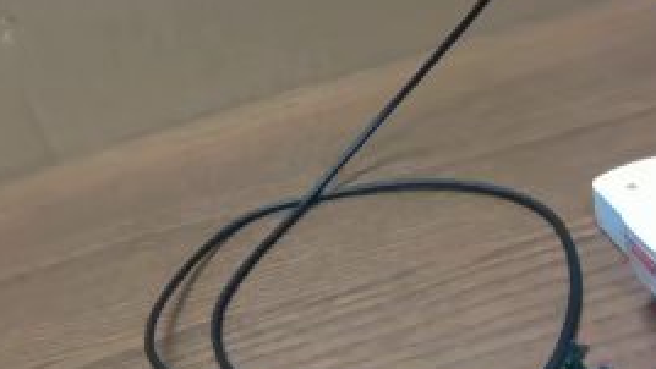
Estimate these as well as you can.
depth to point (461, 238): 43.4 cm
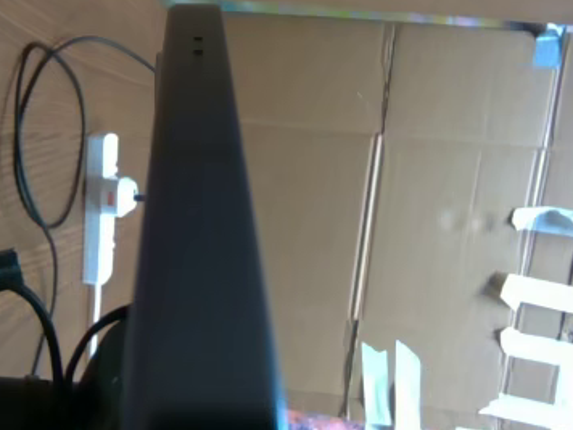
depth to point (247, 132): 106.1 cm
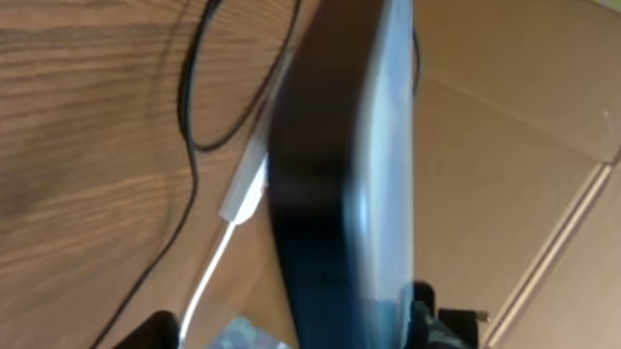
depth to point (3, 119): 22.6 cm
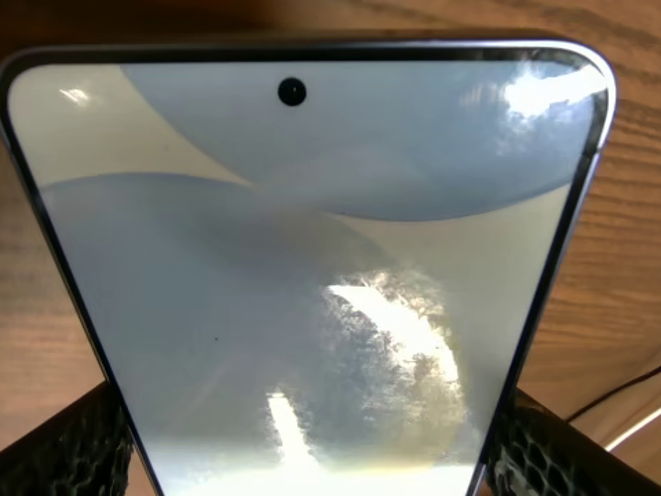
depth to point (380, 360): 8.0 cm
